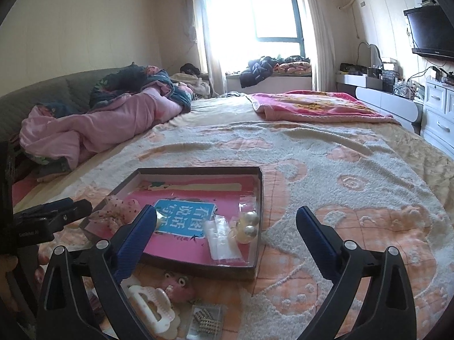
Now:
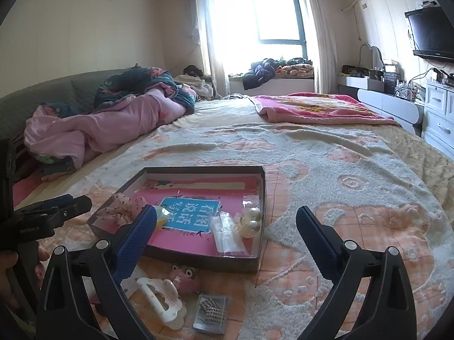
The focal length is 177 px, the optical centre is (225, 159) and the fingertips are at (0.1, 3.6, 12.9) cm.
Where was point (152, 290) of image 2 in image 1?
[144, 299]
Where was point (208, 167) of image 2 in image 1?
[203, 167]
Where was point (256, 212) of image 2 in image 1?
[252, 216]
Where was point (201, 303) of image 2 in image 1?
[195, 314]
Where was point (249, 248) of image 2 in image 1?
[245, 254]
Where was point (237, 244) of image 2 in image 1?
[233, 250]
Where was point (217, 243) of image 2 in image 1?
[212, 250]
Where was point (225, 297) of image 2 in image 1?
[220, 308]
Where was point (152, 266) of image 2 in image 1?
[145, 273]
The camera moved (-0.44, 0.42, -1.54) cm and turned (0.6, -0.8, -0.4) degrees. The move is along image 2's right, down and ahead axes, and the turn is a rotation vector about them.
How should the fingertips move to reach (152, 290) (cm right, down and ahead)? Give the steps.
Same point in image 1: (144, 299)
Lens distortion: too large to triangulate
Depth ≈ 14.6 cm
Right of the camera ≈ -8.3 cm
Down from the camera ≈ 14.9 cm
Offset = (right, down, depth) - fingertips = (-8.3, 14.9, 14.6) - (0.1, 3.6, 12.9) = (-8.4, 11.3, 1.7) cm
If I closed now, would that point be between the fingertips? no
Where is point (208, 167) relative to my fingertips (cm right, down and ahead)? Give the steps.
Same point in image 1: (203, 167)
Lens distortion: small
Without the rotation = (203, 167) rotated by (-0.6, 0.8, 0.4) degrees = (205, 169)
Disparity in x = 205 - 208 = -3 px, too small to triangulate
Depth ≈ 39.5 cm
Right of the camera = (x - centre x) · depth / focal length = (208 - 225) · 39.5 / 177 = -3.8 cm
Down from the camera = (y - centre y) · depth / focal length = (167 - 159) · 39.5 / 177 = 1.8 cm
Offset = (right, down, depth) - fingertips = (-3.8, 1.8, 39.5) - (0.1, 3.6, 12.9) = (-3.9, -1.8, 26.6) cm
If I closed now, would that point be between the fingertips? no
